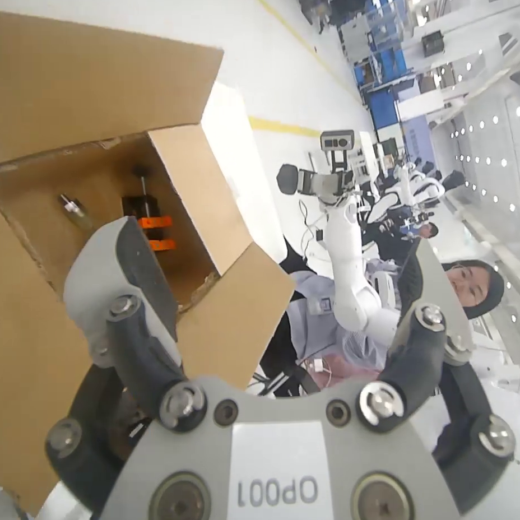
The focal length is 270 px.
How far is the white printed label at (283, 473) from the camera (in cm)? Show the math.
Physical size ≈ 2.0 cm
Opposite edges: (230, 473), (328, 473)
Size in pixels = 328 - 230 = 98 px
Depth = focal length * physical size / size in pixels = 270 * 2.0 / 98 = 5.5 cm
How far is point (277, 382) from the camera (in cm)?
98.6
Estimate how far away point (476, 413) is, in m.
0.07
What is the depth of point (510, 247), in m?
6.67
